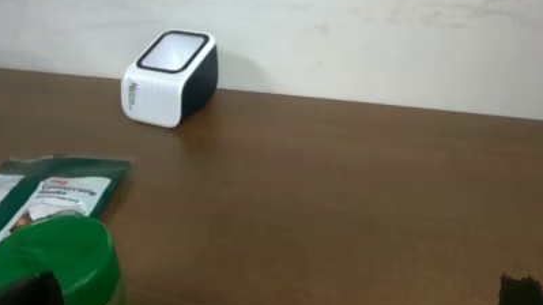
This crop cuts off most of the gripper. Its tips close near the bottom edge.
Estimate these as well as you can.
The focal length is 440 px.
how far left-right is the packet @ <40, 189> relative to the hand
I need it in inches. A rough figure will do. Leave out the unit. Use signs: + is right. -8
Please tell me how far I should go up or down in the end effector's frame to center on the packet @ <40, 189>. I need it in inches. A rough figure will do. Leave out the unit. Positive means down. 5
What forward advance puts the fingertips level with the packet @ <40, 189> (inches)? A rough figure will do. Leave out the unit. 11
